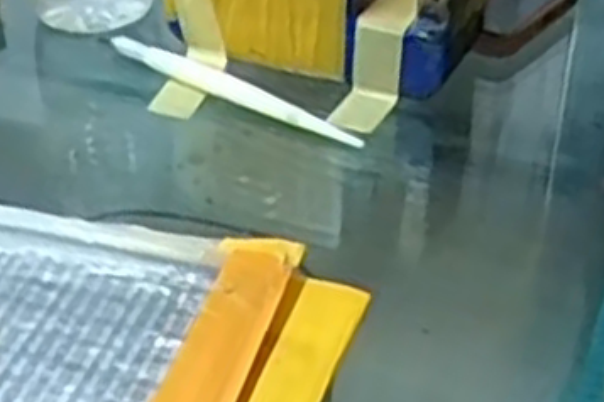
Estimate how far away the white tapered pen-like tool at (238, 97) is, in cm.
45.2
